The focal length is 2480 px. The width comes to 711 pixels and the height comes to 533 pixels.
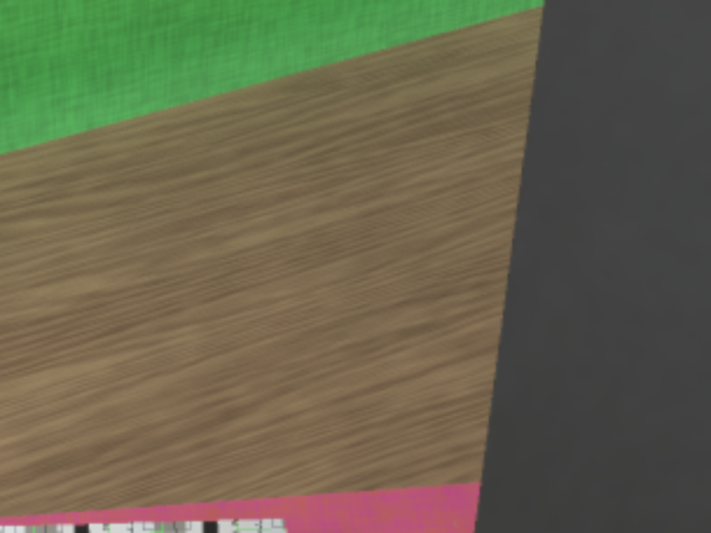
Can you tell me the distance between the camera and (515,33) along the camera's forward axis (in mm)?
1419

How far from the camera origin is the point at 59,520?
3.574 ft

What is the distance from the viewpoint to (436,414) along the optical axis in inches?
45.69

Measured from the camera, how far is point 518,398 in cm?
79.8

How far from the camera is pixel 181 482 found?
1113 mm

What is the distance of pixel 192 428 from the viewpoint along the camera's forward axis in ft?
3.746

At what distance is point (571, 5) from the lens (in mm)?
706

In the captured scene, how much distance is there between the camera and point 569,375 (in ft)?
2.596

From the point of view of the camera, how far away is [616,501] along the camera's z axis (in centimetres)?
82.4
